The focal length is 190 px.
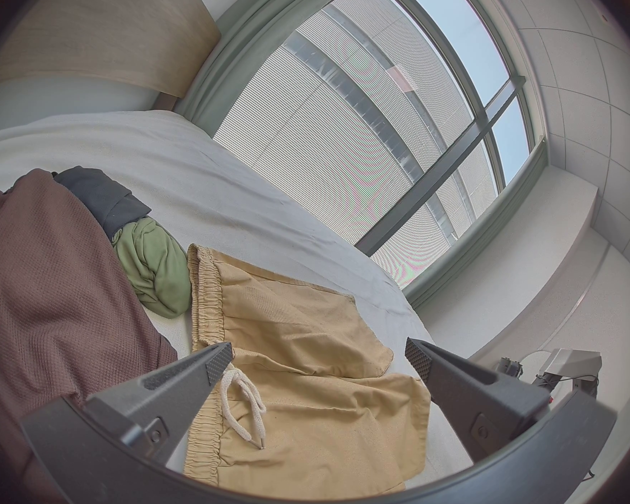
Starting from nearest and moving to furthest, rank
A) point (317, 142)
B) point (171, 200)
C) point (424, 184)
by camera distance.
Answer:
point (171, 200), point (317, 142), point (424, 184)

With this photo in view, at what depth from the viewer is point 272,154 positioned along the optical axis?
103.8cm

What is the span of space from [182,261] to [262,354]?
0.152m

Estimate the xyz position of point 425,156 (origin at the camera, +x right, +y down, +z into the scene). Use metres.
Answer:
(0.873, -0.753, 1.235)

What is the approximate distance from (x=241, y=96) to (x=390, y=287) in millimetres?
1515

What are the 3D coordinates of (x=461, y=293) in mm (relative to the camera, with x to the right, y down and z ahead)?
(1555, 439, 1627)

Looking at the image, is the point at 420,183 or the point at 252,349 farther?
the point at 420,183

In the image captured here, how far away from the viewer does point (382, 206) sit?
4.639 ft

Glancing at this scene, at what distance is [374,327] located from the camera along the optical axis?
0.553 meters

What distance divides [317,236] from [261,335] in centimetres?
66.0

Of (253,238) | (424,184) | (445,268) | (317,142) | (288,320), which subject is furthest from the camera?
(445,268)

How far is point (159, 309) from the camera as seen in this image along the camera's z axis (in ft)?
0.551

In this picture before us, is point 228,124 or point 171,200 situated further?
point 228,124

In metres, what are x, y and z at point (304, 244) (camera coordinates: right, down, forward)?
(-0.035, -0.026, 0.644)

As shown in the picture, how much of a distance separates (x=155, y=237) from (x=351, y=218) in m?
1.348

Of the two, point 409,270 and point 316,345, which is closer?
point 316,345

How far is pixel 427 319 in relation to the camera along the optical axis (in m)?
1.782

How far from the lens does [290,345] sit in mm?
224

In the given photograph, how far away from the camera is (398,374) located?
35.5 cm

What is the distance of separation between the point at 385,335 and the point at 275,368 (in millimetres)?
471

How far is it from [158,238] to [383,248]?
151.9 centimetres

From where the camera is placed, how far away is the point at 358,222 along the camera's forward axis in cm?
145.5

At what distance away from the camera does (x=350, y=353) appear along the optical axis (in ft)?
0.968
